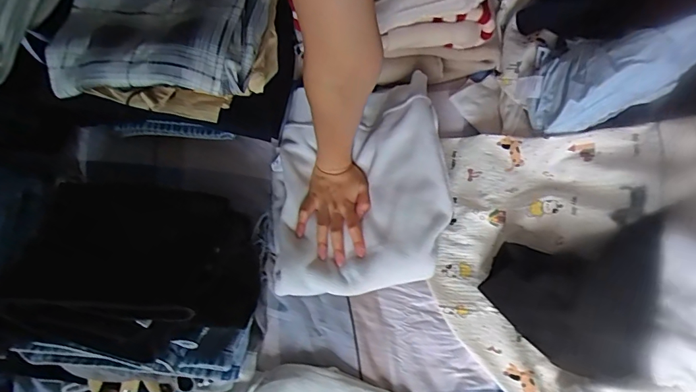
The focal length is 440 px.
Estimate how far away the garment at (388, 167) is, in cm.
60.4
